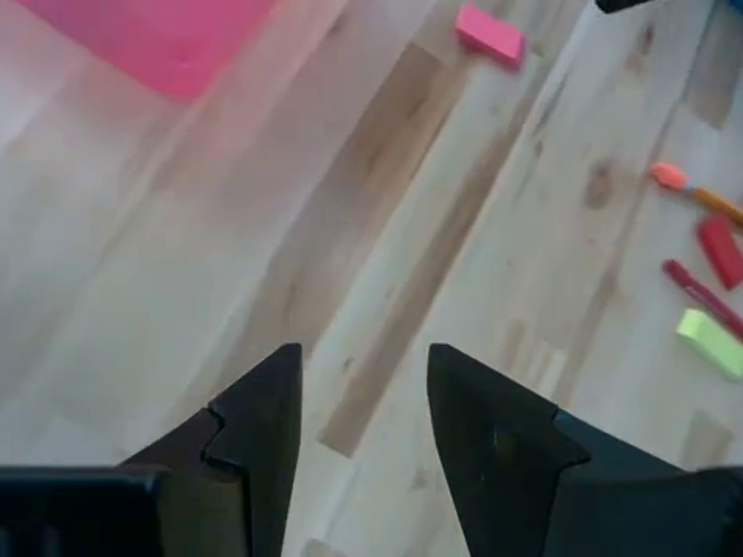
- Which side edge of the image is the pink bin at (x=166, y=39) not close to, right or left?
(A) left
(B) right
- (B) right
- If the camera had to dodge the yellow-green eraser, which way should it dodge, right or left?
(A) left
(B) right
- (A) left
- Which border of the frame, left or right, lies furthest from the yellow-green eraser?
(A) right
(B) left
- (B) left
